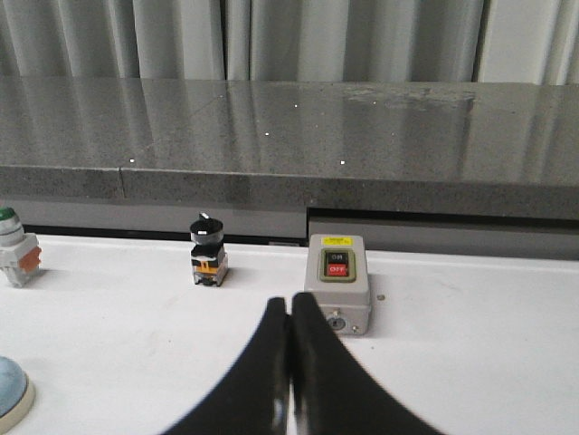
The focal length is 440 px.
**Compare the depth of point 140,217 and point 419,56; which is closer to the camera?**
Point 140,217

**What distance separates point 205,288 from the camera? I need it in millimeters.**
Around 477 mm

**Estimate how far from the lens point 441,215 is. I need it in millimeters.**
Around 519 mm

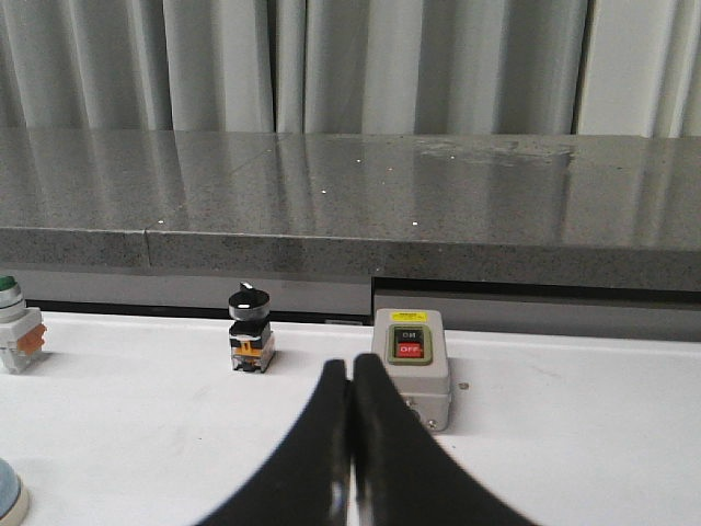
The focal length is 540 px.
**Compare the depth of point 203,111 and point 266,435; which is closer to the camera?**
Point 266,435

**What distance separates point 111,430 from the camera? I need it in millimeters.**
Around 404 mm

**Estimate how far from the lens point 535,114 is. I need it in millimeters.**
Around 1090 mm

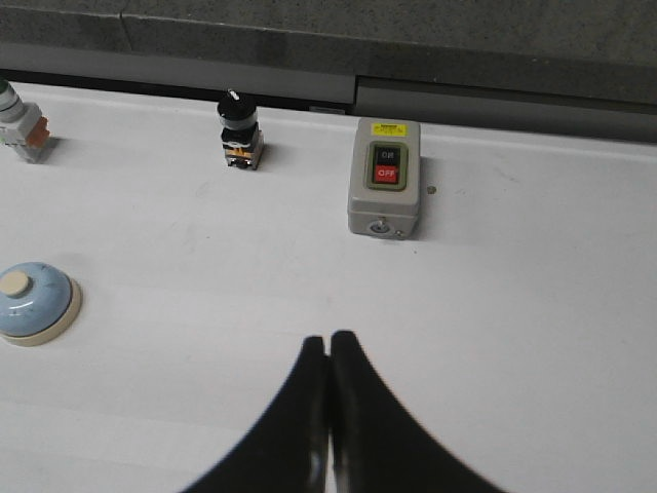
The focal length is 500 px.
**Compare the depth of point 624,53 and point 185,400; which is closer to the camera?**
Point 185,400

**What distance separates point 486,128 from the camera? I need it in millimeters.**
Around 534 mm

**Estimate how far from the lens point 274,404 is. I need it in millimeters.**
Around 83 mm

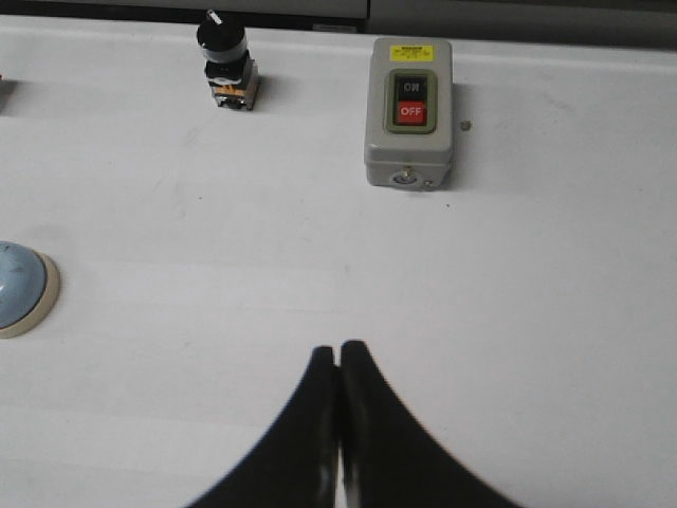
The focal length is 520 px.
**Compare the depth of point 614,50 and point 627,485; which is closer to the camera?**
Point 627,485

**What distance separates point 609,101 from the camera? I need it in millimeters.**
Around 419 mm

**Estimate how far from the lens point 213,319 is. I need it in millimeters.**
Around 348 mm

